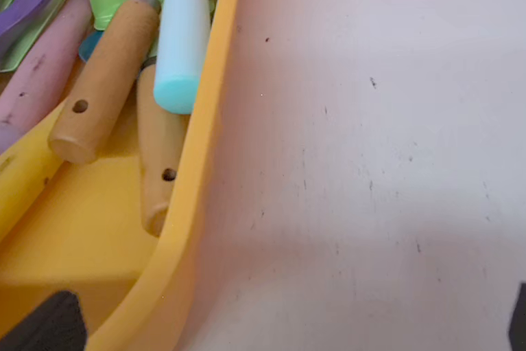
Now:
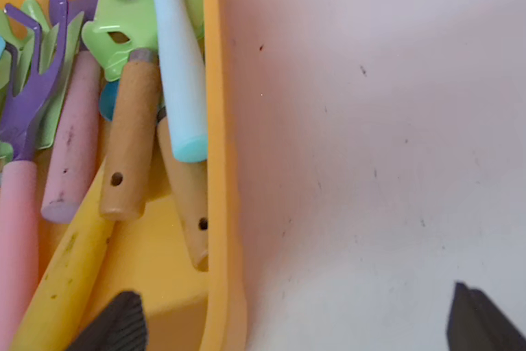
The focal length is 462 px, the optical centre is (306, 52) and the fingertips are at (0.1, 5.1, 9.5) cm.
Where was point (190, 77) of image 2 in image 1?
[193, 25]
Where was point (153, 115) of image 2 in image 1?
[140, 60]
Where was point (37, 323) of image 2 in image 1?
out of view
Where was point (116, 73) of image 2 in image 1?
[107, 21]
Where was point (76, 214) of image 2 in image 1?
[19, 140]
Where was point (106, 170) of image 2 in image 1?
[70, 100]
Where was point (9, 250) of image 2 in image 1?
out of view
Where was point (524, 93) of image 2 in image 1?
out of view
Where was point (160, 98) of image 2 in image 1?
[153, 44]
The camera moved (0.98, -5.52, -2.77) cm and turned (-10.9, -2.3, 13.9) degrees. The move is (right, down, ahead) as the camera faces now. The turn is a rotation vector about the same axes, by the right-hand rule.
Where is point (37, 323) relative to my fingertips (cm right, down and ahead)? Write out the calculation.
Same point in image 1: out of view, so can't triangulate
Estimated depth ≈ 21.6 cm
Right of the camera ≈ -12.6 cm
Down from the camera ≈ 11.8 cm
From the fingertips = (right, down, depth) − fingertips = (-12.6, 11.8, 21.6) − (0.1, 5.1, 9.5) = (-12.7, 6.7, 12.1) cm
Between the fingers? no
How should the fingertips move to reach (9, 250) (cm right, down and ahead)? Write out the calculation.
Same point in image 1: out of view, so can't triangulate
Estimated depth ≈ 25.0 cm
Right of the camera ≈ -16.1 cm
Down from the camera ≈ 10.0 cm
From the fingertips = (right, down, depth) − fingertips = (-16.1, 10.0, 25.0) − (0.1, 5.1, 9.5) = (-16.2, 4.9, 15.5) cm
Between the fingers? no
